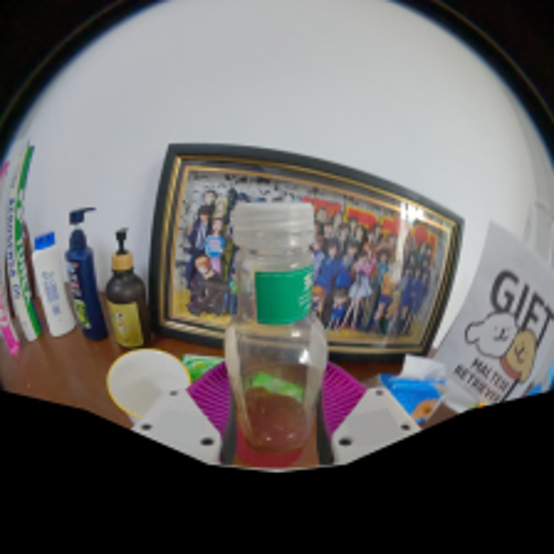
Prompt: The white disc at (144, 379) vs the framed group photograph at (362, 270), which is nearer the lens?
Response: the white disc

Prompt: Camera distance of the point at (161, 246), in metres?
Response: 0.314 m

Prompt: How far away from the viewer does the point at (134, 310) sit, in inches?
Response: 10.7 in

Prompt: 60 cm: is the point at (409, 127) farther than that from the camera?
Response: no

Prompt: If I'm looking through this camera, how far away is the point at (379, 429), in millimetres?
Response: 61 mm

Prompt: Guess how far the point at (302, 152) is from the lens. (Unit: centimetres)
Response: 34.2 cm

